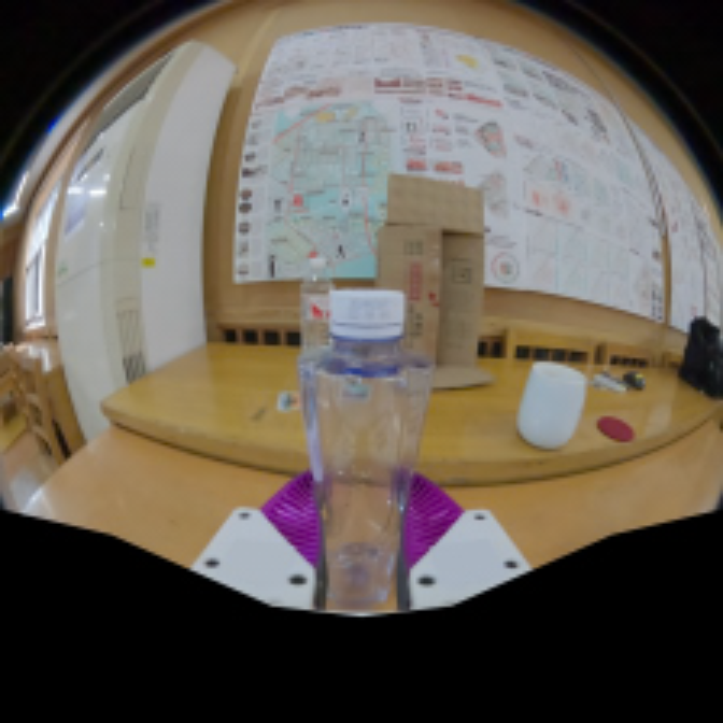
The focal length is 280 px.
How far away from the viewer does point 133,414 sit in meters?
0.350

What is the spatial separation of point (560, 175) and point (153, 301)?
47.63 inches

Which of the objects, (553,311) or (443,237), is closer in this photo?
(443,237)

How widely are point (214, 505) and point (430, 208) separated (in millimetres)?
604

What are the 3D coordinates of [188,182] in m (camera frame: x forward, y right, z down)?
(0.553, -0.487, -0.501)

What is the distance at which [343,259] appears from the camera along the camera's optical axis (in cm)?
72.6

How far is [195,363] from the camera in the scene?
1.992 feet

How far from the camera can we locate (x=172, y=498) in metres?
0.258

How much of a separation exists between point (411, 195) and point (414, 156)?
281 mm

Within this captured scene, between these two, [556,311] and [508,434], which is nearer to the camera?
[508,434]

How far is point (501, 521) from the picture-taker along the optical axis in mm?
252

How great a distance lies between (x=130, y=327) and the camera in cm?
46.6

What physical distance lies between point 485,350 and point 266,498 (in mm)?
700

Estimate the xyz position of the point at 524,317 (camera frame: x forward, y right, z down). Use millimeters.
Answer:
(721, 475, -125)

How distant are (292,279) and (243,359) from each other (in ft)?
0.885

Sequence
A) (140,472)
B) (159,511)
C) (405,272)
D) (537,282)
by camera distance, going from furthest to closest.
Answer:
1. (537,282)
2. (405,272)
3. (140,472)
4. (159,511)

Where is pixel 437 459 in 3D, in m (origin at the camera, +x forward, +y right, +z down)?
(0.310, 0.089, 0.117)

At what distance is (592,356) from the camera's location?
26.84 inches

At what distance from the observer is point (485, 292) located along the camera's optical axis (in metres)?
0.714

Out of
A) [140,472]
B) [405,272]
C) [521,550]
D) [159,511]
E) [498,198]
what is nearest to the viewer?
[521,550]

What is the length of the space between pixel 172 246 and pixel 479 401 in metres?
0.795

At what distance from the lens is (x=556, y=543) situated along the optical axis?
0.648 feet

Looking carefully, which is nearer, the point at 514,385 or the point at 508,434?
the point at 508,434
